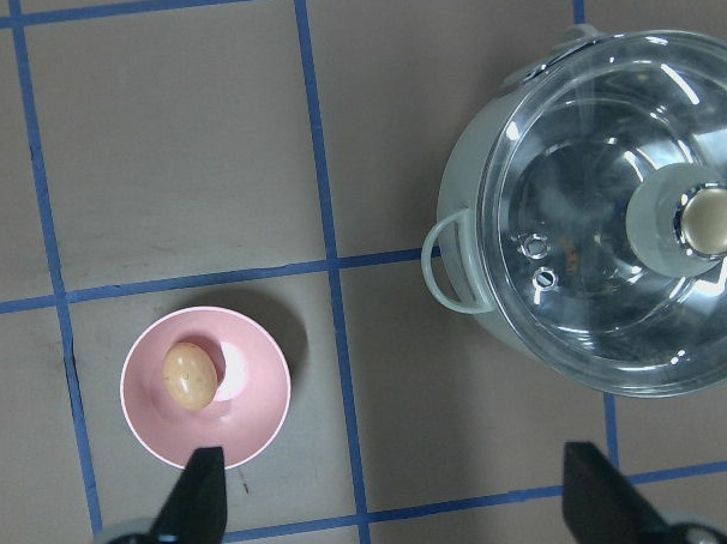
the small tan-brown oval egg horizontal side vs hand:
left
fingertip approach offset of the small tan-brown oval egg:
11.5 inches
